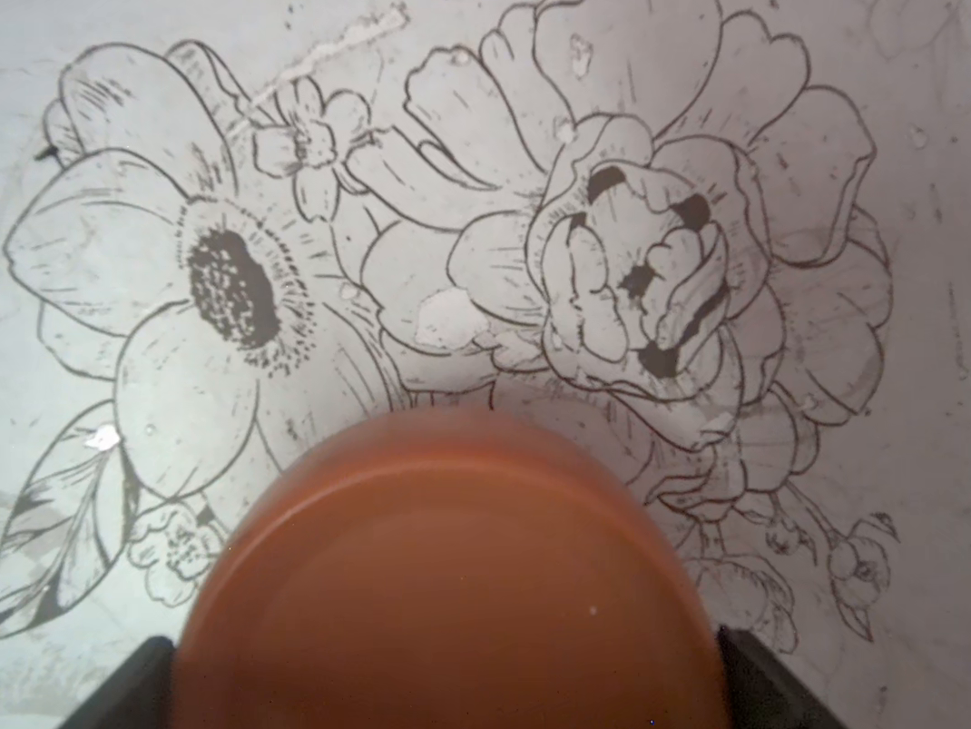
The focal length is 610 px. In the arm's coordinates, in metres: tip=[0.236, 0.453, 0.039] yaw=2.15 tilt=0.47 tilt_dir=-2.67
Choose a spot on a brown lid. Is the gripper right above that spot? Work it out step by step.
Brown lid: pixel (451, 695)
Where the gripper would land: (448, 674)
Gap right in the image ~ 0.000 m
Gap up in the image ~ 0.004 m
Image right, in the arm's axes = (cos(yaw), sin(yaw)) = (cos(2.15), sin(2.15)) = (-0.547, 0.837)
Image up, in the arm's axes = (-sin(yaw), cos(yaw)) = (-0.837, -0.547)
Move = gap right * image right + gap up * image up = 0.000 * (-0.547, 0.837) + 0.004 * (-0.837, -0.547) = (-0.003, -0.002) m
Target = tip + move = (0.236, 0.453) + (-0.003, -0.002) = (0.233, 0.451) m
Length of the move = sqrt((-0.003)**2 + (-0.002)**2) = 0.004 m
Lined up (within 0.02 m)? 0.004 < 0.02, so yes
